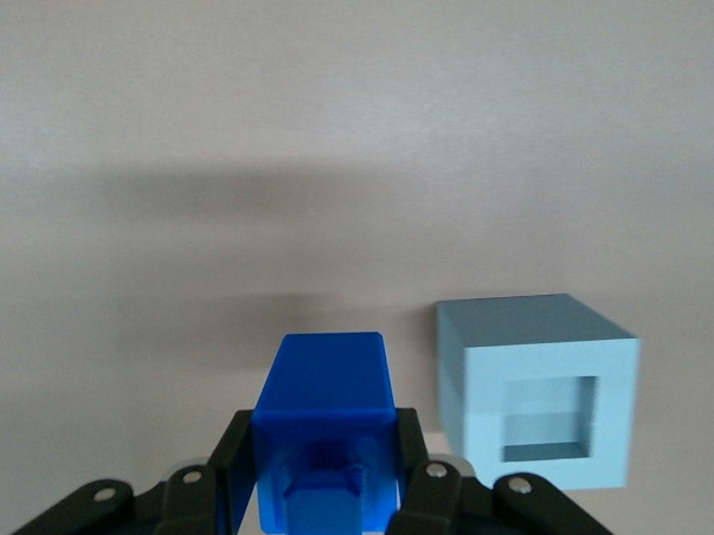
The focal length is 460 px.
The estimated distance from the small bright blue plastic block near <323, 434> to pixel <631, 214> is 26 cm.
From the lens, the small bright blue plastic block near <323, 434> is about 14 cm away.
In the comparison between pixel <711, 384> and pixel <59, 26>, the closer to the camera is pixel <59, 26>.
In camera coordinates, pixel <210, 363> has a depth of 32 cm.
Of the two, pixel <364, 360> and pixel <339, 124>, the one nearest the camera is pixel <364, 360>.
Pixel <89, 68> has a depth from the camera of 27 cm.
